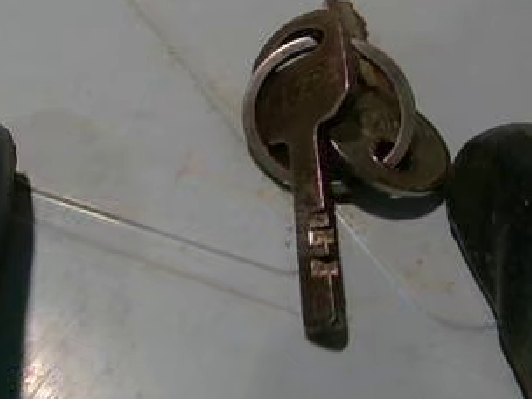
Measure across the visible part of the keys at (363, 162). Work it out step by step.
Actual span ≈ 2.7 cm
Edges: (283, 188), (442, 138)
Span in the image = √((442 − 283)² + (188 − 138)²) = 167 px
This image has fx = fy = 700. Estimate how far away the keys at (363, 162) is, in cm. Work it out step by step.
Distance = focal length × actual span ÷ span in the image = 700 × 2.7 ÷ 167 = 11.3 cm
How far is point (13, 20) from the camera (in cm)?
13.0
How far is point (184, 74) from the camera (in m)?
0.123
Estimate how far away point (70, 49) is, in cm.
12.6
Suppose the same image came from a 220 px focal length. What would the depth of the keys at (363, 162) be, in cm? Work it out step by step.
Distance = focal length × actual span ÷ span in the image = 220 × 2.7 ÷ 167 = 3.6 cm
